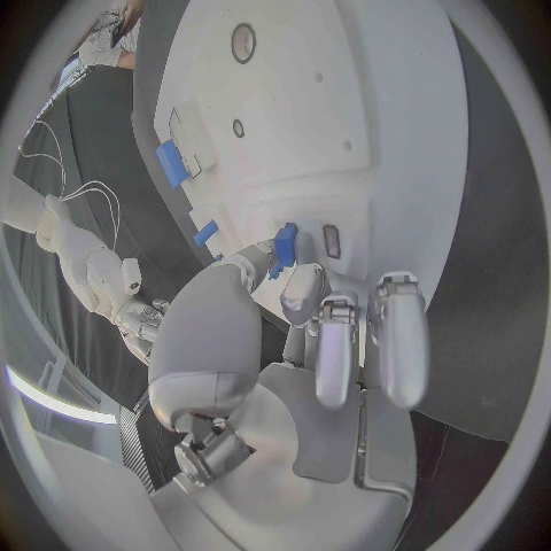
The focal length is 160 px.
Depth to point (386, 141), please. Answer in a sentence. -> Measured from the camera, point (386, 141) is 5.2 cm away.
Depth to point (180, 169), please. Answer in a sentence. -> Measured from the camera, point (180, 169) is 18.7 cm away.
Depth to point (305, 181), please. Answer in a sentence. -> Measured from the camera, point (305, 181) is 9.8 cm away.
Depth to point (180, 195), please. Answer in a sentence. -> Measured from the camera, point (180, 195) is 31.4 cm away.
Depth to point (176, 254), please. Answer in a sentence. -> Measured from the camera, point (176, 254) is 90.0 cm away.
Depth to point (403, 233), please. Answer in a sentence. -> Measured from the camera, point (403, 233) is 7.2 cm away.
